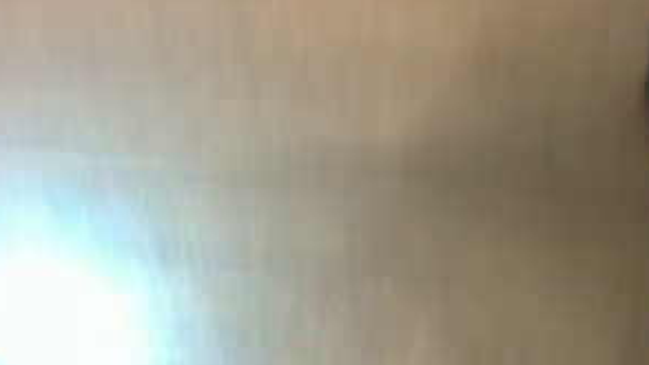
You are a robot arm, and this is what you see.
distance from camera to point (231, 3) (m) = 0.283
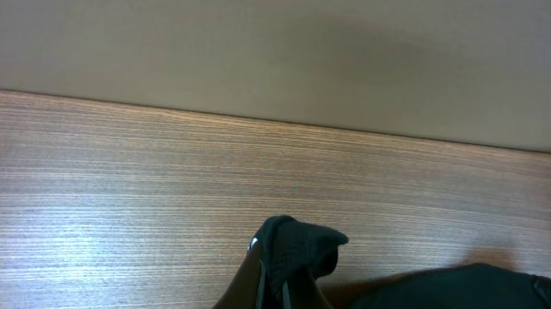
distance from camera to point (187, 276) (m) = 0.284
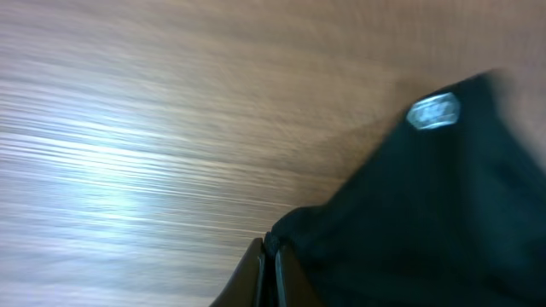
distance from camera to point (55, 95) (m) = 0.150
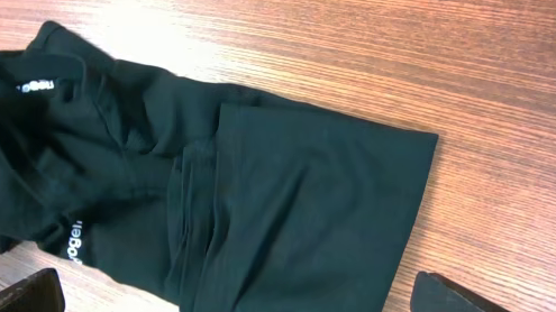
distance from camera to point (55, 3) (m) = 0.360
